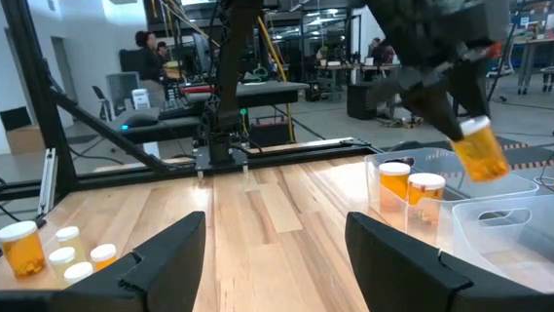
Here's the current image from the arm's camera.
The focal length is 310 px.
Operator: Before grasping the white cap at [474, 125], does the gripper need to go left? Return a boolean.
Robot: False
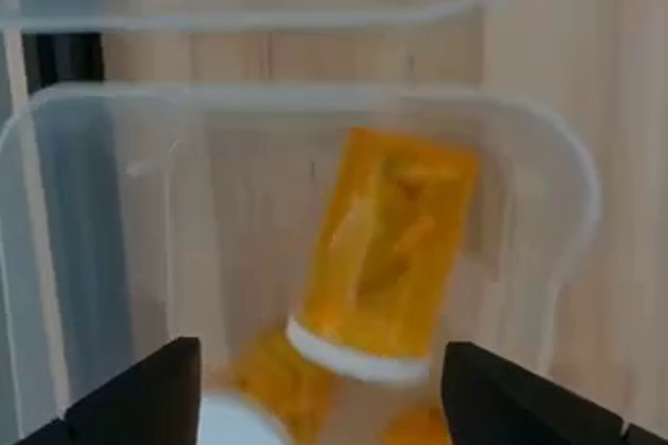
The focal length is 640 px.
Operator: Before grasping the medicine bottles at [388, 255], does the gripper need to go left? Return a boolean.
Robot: False
